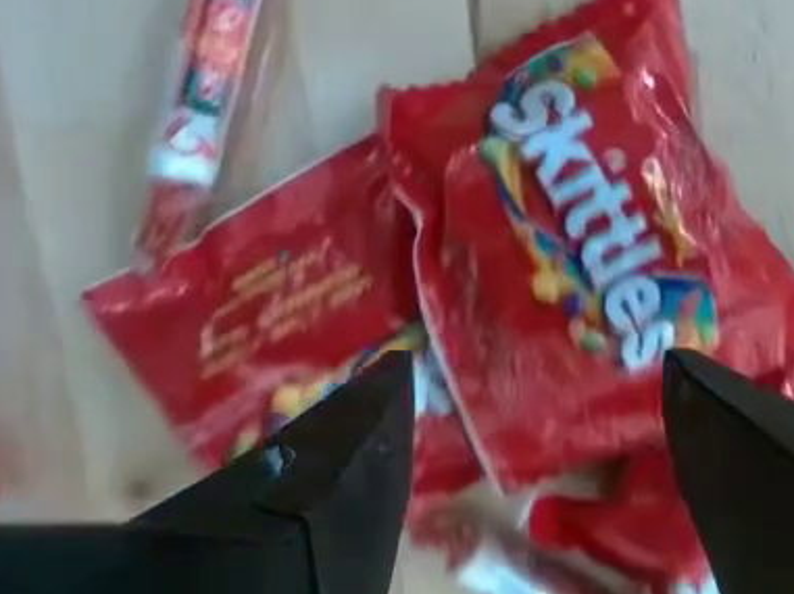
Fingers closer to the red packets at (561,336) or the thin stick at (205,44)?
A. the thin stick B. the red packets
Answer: B. the red packets
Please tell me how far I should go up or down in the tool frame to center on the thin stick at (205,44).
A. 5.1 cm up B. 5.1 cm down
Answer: A. 5.1 cm up
